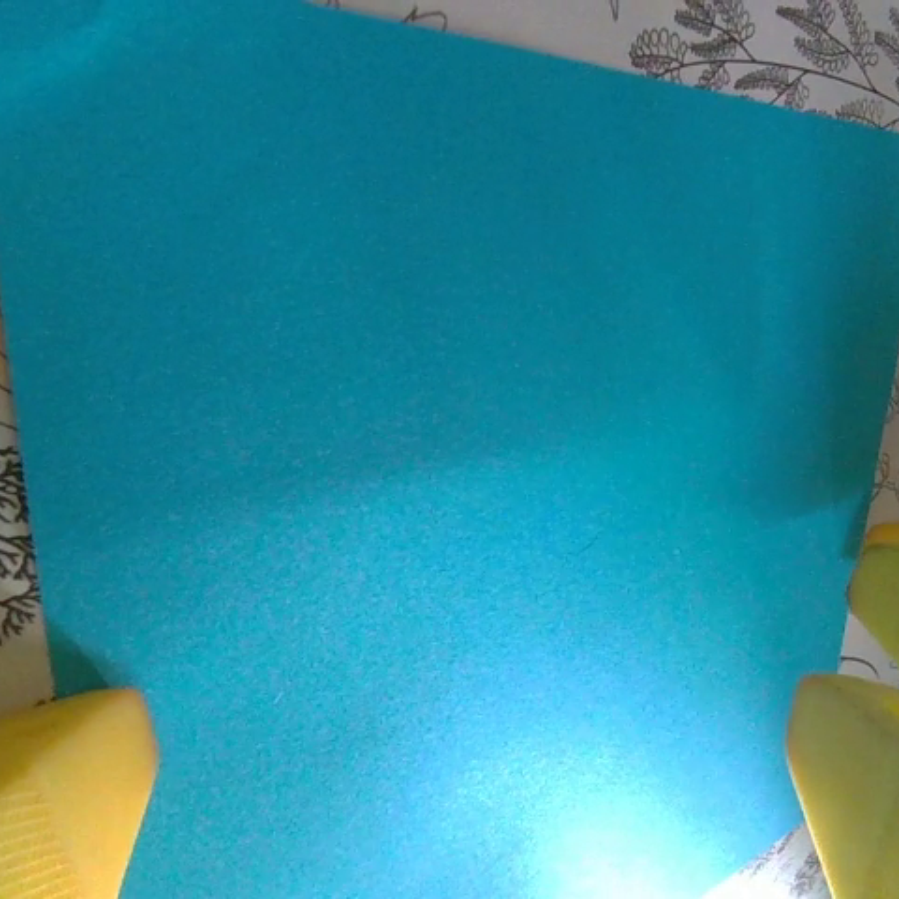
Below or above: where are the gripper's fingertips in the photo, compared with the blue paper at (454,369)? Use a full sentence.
The gripper's fingertips appear below the blue paper at (454,369) in the photo.
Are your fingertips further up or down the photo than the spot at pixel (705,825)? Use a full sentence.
In the photo, the fingertips appear further up.
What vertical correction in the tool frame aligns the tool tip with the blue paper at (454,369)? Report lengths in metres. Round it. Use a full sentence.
In the tool frame, the vertical correction needed to align with the blue paper at (454,369) is 0.04 m up.
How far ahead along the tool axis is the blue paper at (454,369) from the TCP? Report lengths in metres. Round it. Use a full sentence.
The remaining forward travel before the fingers are even with the blue paper at (454,369) is 0.03 m.
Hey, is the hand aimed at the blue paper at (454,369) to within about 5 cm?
yes
